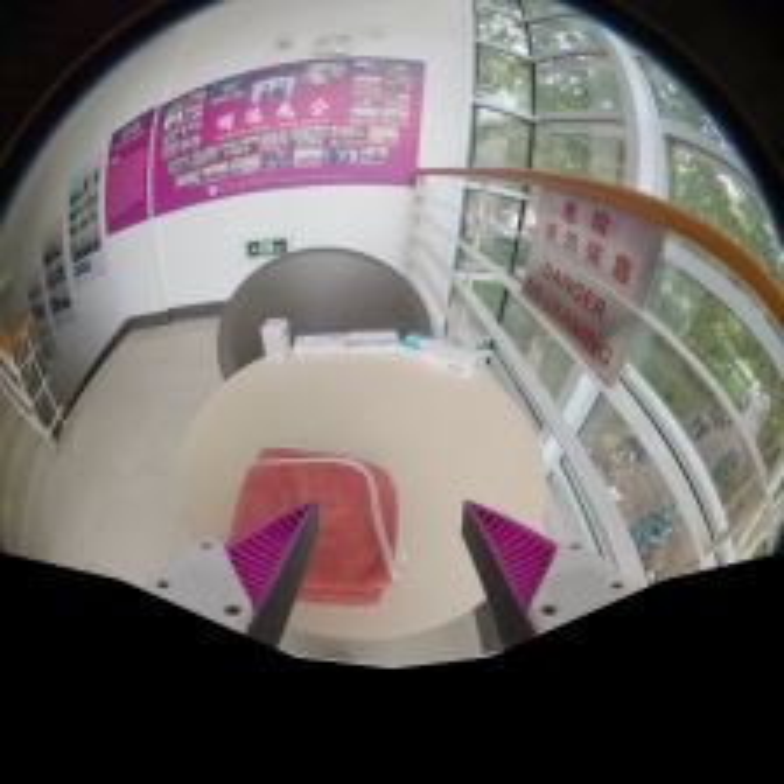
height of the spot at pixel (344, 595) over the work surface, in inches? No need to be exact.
1 in

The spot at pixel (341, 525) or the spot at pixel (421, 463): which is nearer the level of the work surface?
the spot at pixel (421, 463)

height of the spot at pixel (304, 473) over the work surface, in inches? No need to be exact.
2 in

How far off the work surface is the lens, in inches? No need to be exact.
14 in

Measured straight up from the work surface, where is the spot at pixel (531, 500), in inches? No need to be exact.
0 in

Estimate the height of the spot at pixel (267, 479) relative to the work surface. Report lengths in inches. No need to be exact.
2 in

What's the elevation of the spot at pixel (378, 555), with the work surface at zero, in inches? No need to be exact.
1 in

